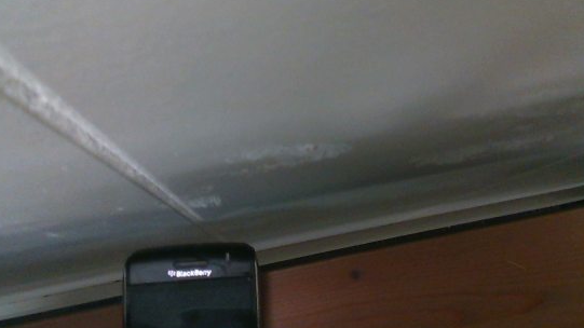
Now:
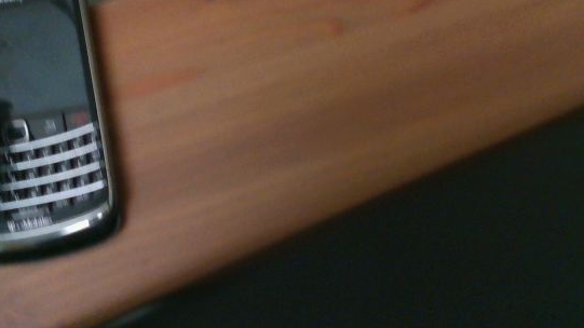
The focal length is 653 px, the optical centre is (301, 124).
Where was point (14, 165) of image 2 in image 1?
out of view
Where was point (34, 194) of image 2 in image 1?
out of view
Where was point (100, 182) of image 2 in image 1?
out of view
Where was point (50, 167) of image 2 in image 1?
out of view
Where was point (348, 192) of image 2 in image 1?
out of view
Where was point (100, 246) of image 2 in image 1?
out of view
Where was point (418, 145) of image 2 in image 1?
out of view
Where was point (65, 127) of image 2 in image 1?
out of view
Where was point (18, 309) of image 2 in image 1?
out of view
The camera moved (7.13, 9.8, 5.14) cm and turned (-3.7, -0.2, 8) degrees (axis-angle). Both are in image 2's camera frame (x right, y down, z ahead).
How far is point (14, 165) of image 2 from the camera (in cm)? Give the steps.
Same point in image 1: out of view, so can't triangulate
Depth by eye ≈ 23.2 cm
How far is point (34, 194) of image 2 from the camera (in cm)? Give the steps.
Same point in image 1: out of view, so can't triangulate
Depth by eye ≈ 23.3 cm
